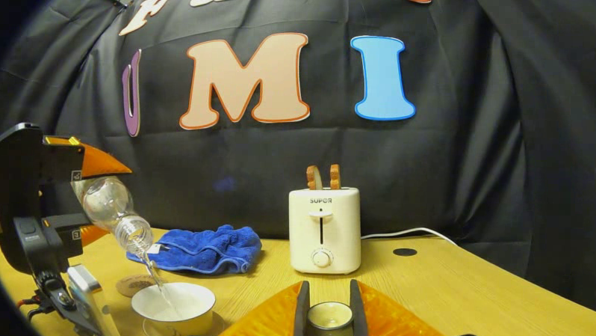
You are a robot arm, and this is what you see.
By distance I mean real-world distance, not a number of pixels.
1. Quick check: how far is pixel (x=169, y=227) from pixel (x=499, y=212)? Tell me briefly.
Roughly 103.6 cm.
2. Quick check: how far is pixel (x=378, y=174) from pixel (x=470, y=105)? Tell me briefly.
Roughly 36.4 cm.
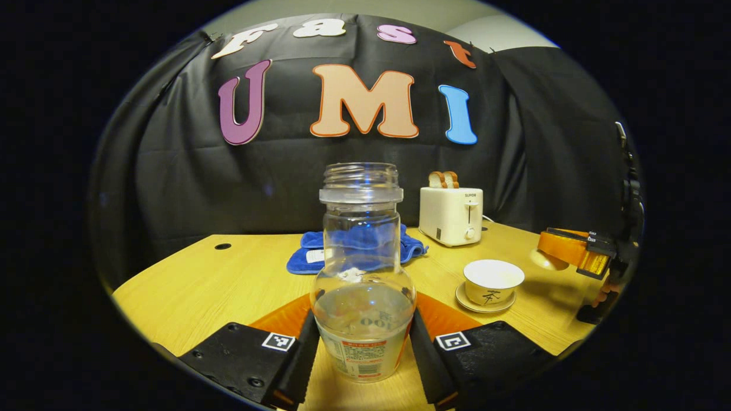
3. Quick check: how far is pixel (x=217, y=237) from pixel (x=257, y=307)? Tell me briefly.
Roughly 46.4 cm.
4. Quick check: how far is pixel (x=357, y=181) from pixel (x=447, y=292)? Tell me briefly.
Roughly 25.5 cm.
